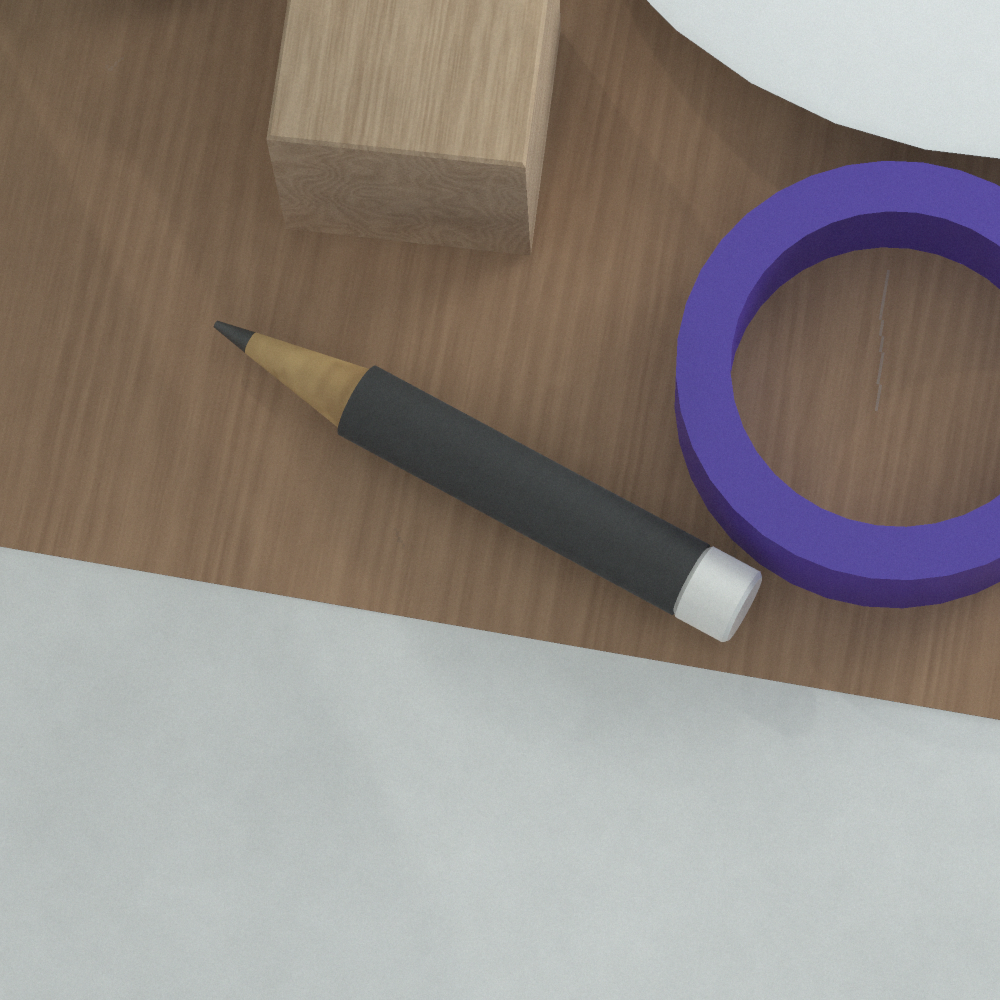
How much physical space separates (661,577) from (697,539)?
0.044ft

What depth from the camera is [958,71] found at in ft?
3.209

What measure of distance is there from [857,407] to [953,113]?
72 mm

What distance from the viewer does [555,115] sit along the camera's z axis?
993mm

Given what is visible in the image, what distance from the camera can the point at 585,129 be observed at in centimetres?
99.2

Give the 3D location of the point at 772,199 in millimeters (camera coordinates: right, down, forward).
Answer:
(63, -70, 960)

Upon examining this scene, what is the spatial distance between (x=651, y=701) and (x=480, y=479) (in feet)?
0.211

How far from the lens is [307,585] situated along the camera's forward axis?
0.961m

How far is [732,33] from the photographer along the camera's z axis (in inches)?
38.41

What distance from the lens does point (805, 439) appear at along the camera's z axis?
968mm

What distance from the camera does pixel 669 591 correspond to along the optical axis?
37.07 inches

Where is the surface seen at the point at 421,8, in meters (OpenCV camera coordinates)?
(-0.018, -0.111, 0.938)

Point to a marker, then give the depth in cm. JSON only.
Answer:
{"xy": [515, 485], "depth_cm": 94.7}

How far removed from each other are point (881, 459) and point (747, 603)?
50 mm

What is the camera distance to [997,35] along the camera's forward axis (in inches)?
38.80
